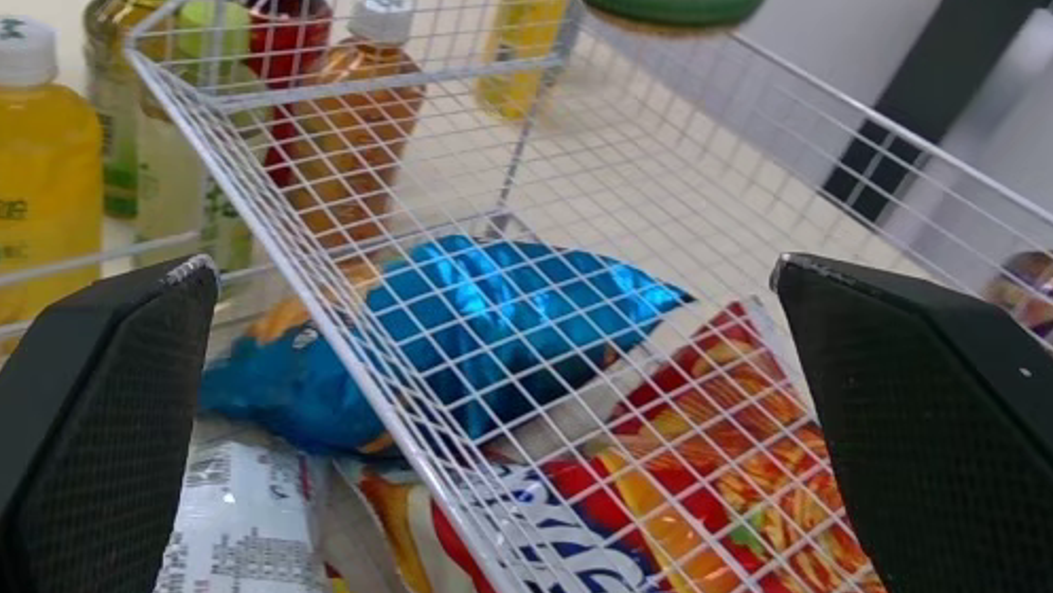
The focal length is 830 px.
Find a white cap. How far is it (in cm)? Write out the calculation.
Position in the image: (13, 51)
Edges: (12, 15), (12, 85)
Span in the image = 85 - 15 = 70 px
Physical span ≈ 2.7 cm
Depth = focal length * physical span / span in the image = 830 * 2.7 / 70 = 32.0 cm
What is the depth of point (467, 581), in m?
0.27
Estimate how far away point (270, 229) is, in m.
0.21
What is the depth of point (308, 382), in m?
0.29
